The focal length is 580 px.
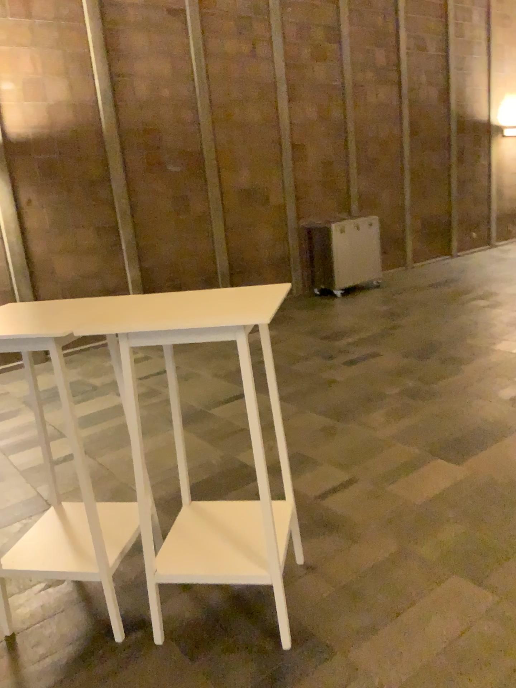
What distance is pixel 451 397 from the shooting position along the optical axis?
400 centimetres

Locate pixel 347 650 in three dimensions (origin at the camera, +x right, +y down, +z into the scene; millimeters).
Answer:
(295, 1038, 1936)

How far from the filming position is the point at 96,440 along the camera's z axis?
12.2 ft

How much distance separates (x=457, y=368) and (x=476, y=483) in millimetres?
1789

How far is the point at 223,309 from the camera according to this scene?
1850 millimetres

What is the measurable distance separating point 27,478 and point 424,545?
225 centimetres

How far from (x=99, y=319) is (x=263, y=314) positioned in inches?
20.9

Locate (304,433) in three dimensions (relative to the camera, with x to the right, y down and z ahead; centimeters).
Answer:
(29, 58, 369)

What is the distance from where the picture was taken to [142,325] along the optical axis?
1.77 metres

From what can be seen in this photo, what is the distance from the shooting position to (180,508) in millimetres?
2686

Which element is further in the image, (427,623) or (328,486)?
(328,486)

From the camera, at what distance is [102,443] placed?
3.71m

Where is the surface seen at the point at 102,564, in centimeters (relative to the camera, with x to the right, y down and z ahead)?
(-55, 79, 203)

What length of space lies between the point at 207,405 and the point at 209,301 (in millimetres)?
2470

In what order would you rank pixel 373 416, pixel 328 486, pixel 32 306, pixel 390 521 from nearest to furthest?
1. pixel 32 306
2. pixel 390 521
3. pixel 328 486
4. pixel 373 416

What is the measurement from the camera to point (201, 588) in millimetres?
2355

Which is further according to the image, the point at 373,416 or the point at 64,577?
the point at 373,416

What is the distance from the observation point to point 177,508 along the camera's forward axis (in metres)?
2.83

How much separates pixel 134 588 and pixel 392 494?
1.31 m

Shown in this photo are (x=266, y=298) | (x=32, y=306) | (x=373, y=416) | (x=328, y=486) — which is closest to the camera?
(x=266, y=298)

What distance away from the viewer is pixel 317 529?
263 centimetres

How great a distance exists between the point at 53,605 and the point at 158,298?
52.0 inches
